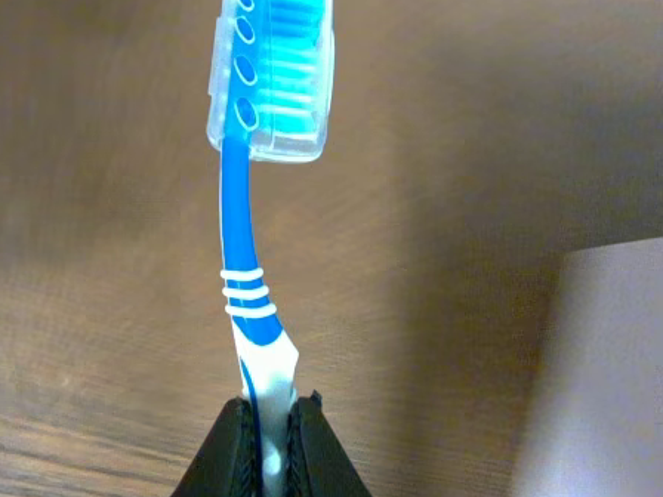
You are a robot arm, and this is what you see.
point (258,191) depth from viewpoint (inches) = 6.6
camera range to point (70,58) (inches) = 6.2
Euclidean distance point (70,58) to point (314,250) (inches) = 4.2
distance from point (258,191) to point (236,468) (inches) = 4.5
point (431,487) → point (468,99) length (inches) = 5.7
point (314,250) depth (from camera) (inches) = 6.7
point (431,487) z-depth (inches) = 6.7
